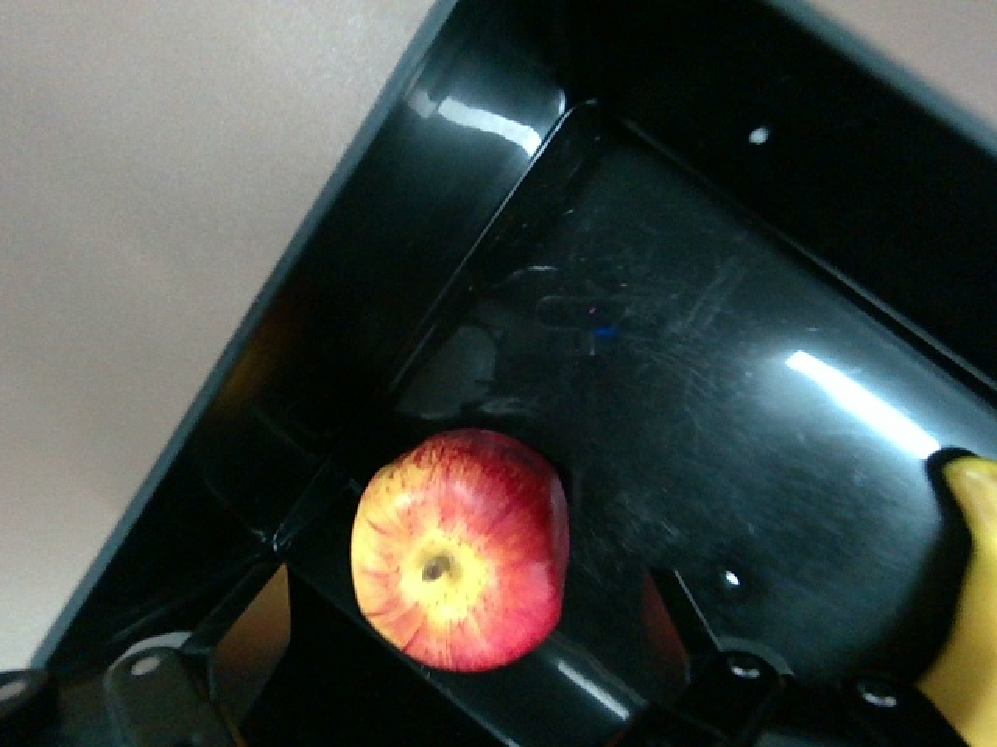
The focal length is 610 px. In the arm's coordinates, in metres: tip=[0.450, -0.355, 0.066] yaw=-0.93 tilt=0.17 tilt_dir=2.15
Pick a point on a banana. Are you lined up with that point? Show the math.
Banana: at (957, 683)
Spot straight below the gripper: (469, 601)
Error right in the image ≈ 0.147 m
Error up in the image ≈ -0.040 m
Image right, in the arm's axes = (cos(yaw), sin(yaw)) = (cos(-0.93), sin(-0.93)) = (0.598, -0.802)
Image up, in the arm's axes = (-sin(yaw), cos(yaw)) = (0.802, 0.598)
Move = error right × image right + error up × image up = 0.147 × (0.598, -0.802) + (-0.040) × (0.802, 0.598) = (0.056, -0.142) m
Target = tip + move = (0.450, -0.355) + (0.056, -0.142) = (0.506, -0.497) m
Length of the move = √(0.056² + (-0.142)²) = 0.153 m
Lined up (within 0.02 m)? 0.153 ≥ 0.02, so no
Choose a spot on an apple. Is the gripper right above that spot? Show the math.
Apple: at (458, 543)
Spot straight below the gripper: (469, 601)
Error right in the image ≈ -0.002 m
Error up in the image ≈ 0.015 m
Image right, in the arm's axes = (cos(yaw), sin(yaw)) = (cos(-0.93), sin(-0.93)) = (0.598, -0.802)
Image up, in the arm's axes = (-sin(yaw), cos(yaw)) = (0.802, 0.598)
Move = error right × image right + error up × image up = -0.002 × (0.598, -0.802) + 0.015 × (0.802, 0.598) = (0.011, 0.011) m
Target = tip + move = (0.450, -0.355) + (0.011, 0.011) = (0.461, -0.344) m
Length of the move = √(0.011² + 0.011²) = 0.016 m
Lined up (within 0.02 m)? 0.016 < 0.02, so yes
